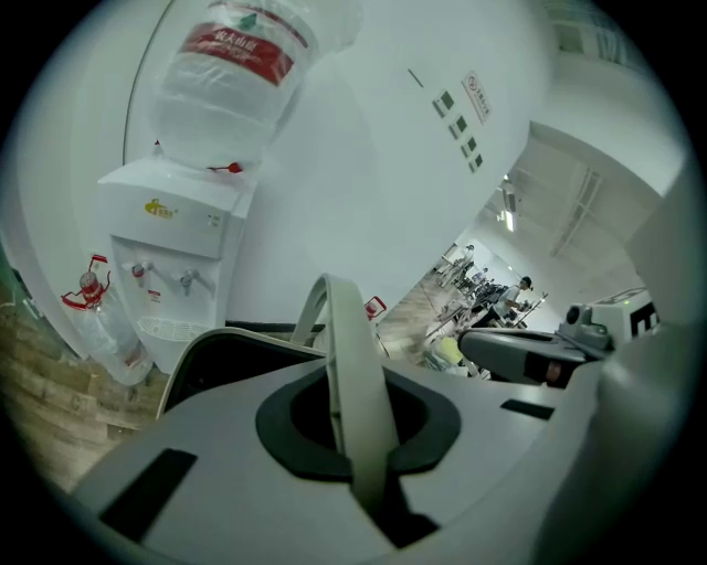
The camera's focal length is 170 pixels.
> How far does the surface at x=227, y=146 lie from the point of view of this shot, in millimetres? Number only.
198
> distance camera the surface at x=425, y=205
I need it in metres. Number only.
0.720
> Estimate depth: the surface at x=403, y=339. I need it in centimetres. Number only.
165.6
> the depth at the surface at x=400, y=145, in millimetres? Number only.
479
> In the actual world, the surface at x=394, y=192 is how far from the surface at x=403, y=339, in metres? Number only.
1.476
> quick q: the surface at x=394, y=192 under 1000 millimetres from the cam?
Yes
